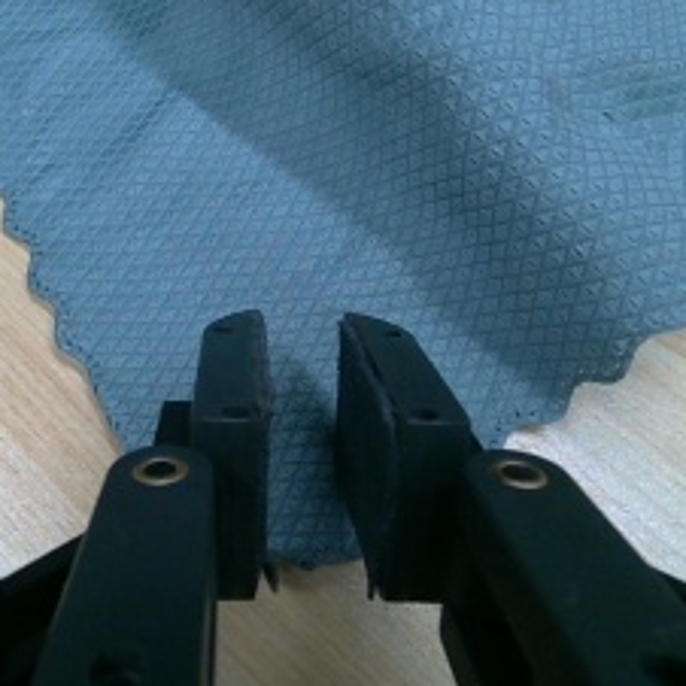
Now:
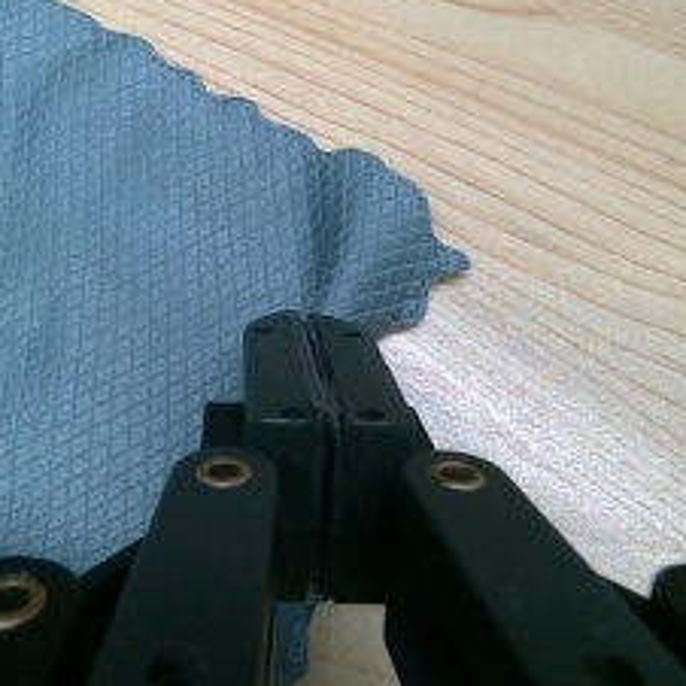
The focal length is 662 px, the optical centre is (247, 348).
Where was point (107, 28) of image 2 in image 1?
out of view
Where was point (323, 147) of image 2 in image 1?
out of view
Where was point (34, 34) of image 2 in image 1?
out of view
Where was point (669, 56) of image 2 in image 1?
out of view
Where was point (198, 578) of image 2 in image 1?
on the gripper
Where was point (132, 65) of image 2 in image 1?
out of view
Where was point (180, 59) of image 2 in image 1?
out of view
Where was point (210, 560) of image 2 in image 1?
on the gripper
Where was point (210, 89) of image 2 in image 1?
out of view
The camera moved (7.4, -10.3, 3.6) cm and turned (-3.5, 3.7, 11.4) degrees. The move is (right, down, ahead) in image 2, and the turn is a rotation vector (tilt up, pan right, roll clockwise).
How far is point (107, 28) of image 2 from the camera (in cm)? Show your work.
Same point in image 1: out of view, so can't triangulate
Depth by eye ≈ 14.2 cm
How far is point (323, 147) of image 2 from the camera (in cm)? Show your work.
Same point in image 1: out of view, so can't triangulate
Depth by eye ≈ 13.1 cm
